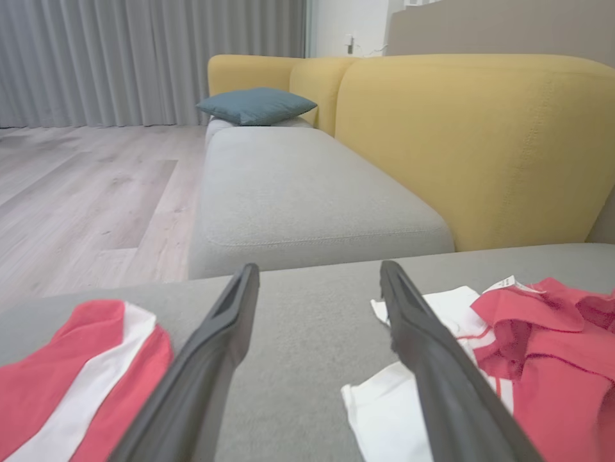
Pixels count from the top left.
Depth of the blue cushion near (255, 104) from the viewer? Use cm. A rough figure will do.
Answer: Around 158 cm.
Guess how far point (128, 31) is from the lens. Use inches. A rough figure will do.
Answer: It's 117 in away.
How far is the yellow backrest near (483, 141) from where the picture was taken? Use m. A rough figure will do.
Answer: 0.64 m or so.
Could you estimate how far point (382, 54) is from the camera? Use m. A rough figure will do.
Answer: 1.71 m.
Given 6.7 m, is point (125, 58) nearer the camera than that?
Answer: yep
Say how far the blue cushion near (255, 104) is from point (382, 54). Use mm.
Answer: About 751 mm.
